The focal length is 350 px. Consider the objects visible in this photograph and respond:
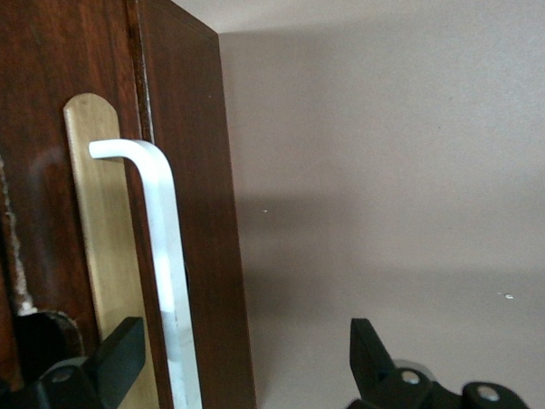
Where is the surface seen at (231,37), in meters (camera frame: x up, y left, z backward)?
(0.137, 0.034, -0.285)

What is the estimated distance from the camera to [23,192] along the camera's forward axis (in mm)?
122

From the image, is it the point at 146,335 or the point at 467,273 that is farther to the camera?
the point at 467,273

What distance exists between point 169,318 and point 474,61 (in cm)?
24.8

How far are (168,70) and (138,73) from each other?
3.0 cm

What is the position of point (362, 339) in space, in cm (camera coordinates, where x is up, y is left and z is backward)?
(-5.0, -3.3, -13.0)

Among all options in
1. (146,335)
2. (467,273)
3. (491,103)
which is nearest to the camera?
(146,335)

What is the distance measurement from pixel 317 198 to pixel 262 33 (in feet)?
0.45

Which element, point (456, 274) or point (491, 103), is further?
point (456, 274)

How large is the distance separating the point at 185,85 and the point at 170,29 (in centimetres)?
3.4

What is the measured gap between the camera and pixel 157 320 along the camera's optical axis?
7.03 inches

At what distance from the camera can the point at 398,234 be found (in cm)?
26.9

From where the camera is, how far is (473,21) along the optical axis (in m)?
0.23

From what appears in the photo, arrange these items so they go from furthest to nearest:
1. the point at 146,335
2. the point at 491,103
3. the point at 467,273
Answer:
the point at 467,273, the point at 491,103, the point at 146,335

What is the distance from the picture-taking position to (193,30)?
0.806 ft

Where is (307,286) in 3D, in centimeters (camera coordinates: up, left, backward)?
(-6.9, -2.9, -29.8)

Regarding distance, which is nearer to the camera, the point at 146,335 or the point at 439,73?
the point at 146,335

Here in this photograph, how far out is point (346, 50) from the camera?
0.26 meters

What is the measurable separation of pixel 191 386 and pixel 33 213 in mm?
97

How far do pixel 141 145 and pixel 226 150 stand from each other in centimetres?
15.0

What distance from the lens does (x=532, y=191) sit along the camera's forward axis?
23.8cm

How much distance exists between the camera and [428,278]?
26.7 centimetres

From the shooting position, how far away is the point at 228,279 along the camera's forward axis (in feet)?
0.93
